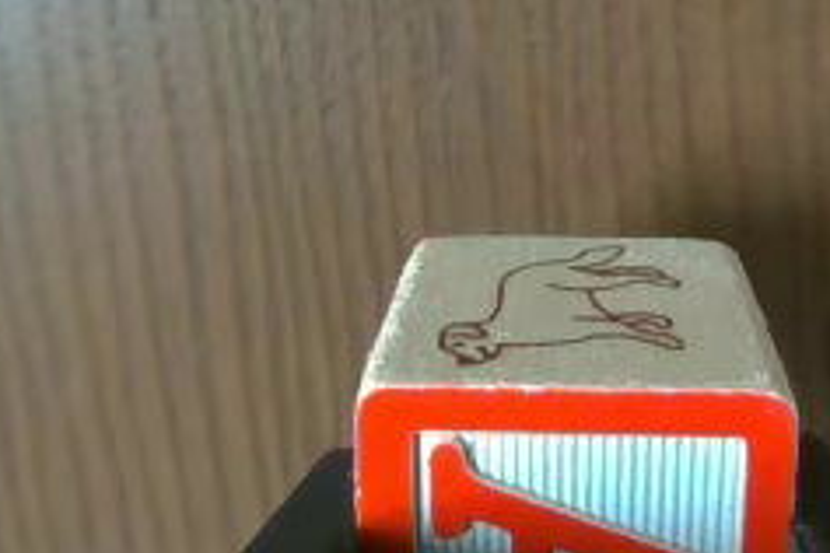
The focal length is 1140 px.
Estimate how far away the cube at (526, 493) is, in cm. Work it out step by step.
Real size ≈ 2.9 cm
Edges: (355, 493), (793, 493)
Apparent size = 793 - 355 = 438 px
Distance from the camera = focal length × real size / apparent size = 1140 × 2.9 / 438 = 7.5 cm
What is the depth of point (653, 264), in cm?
9.4
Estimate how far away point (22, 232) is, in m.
0.14
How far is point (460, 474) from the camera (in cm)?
7.4
